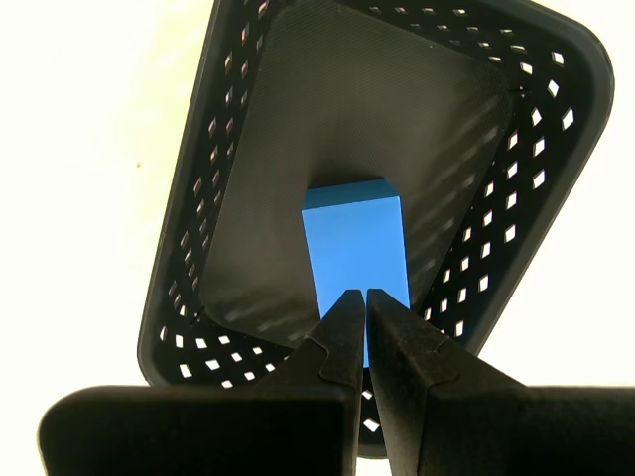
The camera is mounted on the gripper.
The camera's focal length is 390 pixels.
The picture puts point (56,31) at a depth of 17.8 cm.
From the viewpoint of this photo, point (297,321) is 21.8 cm away.
From point (447,25) to point (297,321) it is 15.9 cm.
As the crow flies, point (56,31) to point (279,223) is 13.6 cm.
